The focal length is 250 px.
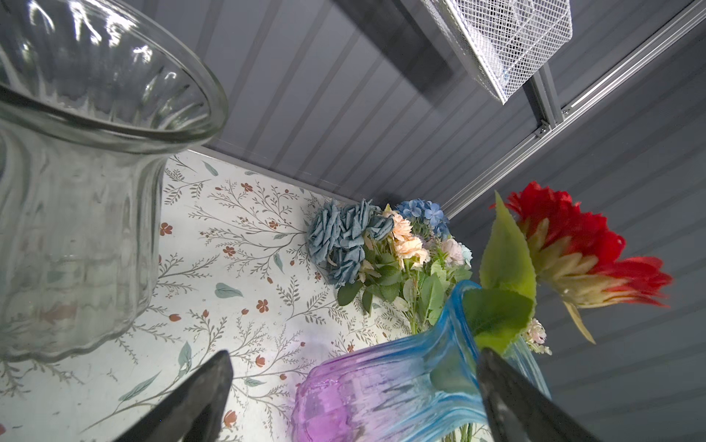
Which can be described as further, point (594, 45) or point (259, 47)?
point (594, 45)

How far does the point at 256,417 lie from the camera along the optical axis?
0.242 metres

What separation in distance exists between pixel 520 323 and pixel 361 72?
411 millimetres

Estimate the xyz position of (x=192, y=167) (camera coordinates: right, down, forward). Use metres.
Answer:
(-0.240, -0.075, 0.366)

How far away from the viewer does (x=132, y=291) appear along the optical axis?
17.9cm

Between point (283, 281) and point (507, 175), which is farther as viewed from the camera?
point (507, 175)

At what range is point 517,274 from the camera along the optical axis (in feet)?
0.492

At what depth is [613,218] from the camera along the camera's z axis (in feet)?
1.860

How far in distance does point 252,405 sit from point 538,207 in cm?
29.4

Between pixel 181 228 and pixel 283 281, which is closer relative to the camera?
pixel 181 228

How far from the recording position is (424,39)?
41.2 cm

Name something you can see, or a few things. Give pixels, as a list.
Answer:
- clear ribbed glass vase [76, 192]
- blue-to-purple glass vase [401, 386]

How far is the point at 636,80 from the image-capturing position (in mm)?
580

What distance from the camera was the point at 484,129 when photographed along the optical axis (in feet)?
2.047

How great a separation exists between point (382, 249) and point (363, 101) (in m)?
0.258

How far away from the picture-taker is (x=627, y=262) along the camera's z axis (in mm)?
120

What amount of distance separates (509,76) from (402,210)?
1.073 ft

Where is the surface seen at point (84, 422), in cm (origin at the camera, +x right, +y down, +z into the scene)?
(-19.2, 13.4, 17.6)
